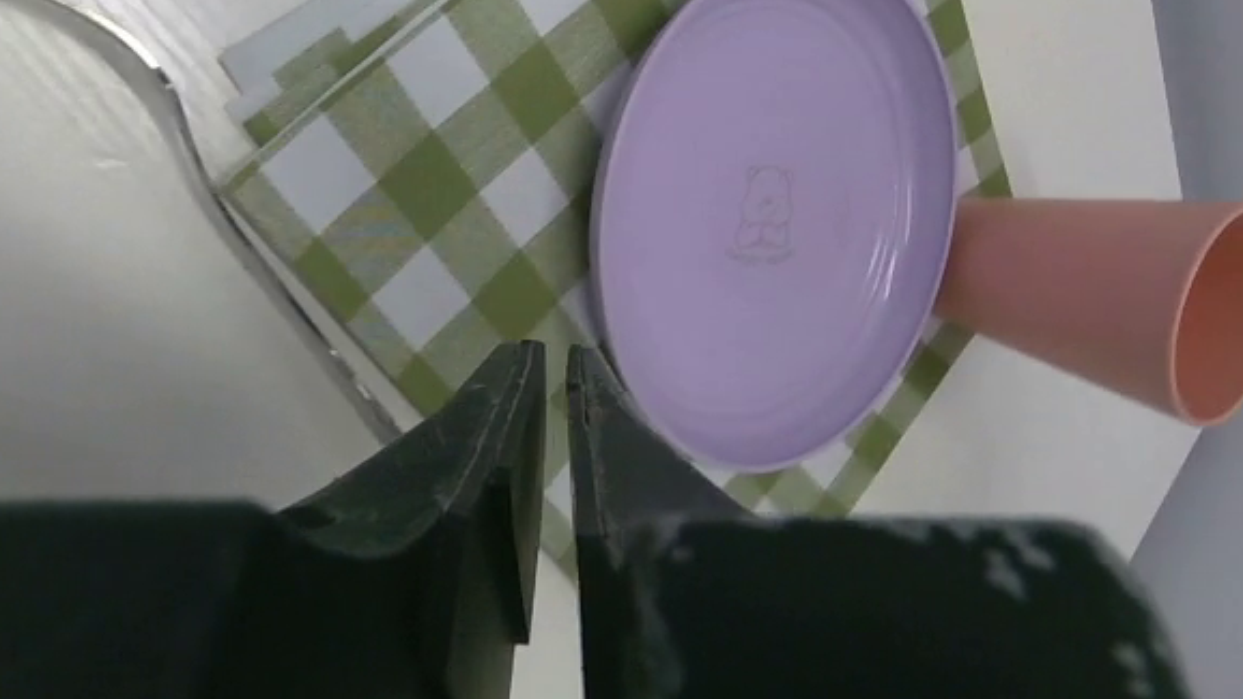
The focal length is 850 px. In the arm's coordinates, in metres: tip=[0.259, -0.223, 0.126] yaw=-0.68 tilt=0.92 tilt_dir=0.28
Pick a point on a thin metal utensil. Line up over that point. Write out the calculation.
Thin metal utensil: pixel (155, 91)
Spot straight below the gripper: (327, 259)
Gap right in the picture ≈ -0.041 m
Gap up in the picture ≈ 0.047 m
Picture right, in the arm's axes = (cos(yaw), sin(yaw)) = (cos(-0.68), sin(-0.68)) = (0.778, -0.629)
Picture up, in the arm's axes = (-sin(yaw), cos(yaw)) = (0.629, 0.778)
Move = gap right · picture right + gap up · picture up = -0.041 · (0.778, -0.629) + 0.047 · (0.629, 0.778) = (-0.002, 0.062) m
Target = tip + move = (0.259, -0.223) + (-0.002, 0.062) = (0.257, -0.161) m
Distance to move = √((-0.002)² + 0.062²) = 0.062 m
Lined up before moving (within 0.02 m)? 0.062 ≥ 0.02, so no
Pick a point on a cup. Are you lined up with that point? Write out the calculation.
Cup: pixel (1132, 295)
Spot straight below the gripper: (327, 259)
Gap right in the picture ≈ 0.264 m
Gap up in the picture ≈ -0.024 m
Picture right, in the arm's axes = (cos(yaw), sin(yaw)) = (cos(-0.68), sin(-0.68)) = (0.778, -0.629)
Picture up, in the arm's axes = (-sin(yaw), cos(yaw)) = (0.629, 0.778)
Move = gap right · picture right + gap up · picture up = 0.264 · (0.778, -0.629) + (-0.024) · (0.629, 0.778) = (0.190, -0.185) m
Target = tip + move = (0.259, -0.223) + (0.190, -0.185) = (0.449, -0.408) m
Distance to move = √(0.190² + (-0.185)²) = 0.265 m
Lined up (within 0.02 m)? 0.265 ≥ 0.02, so no
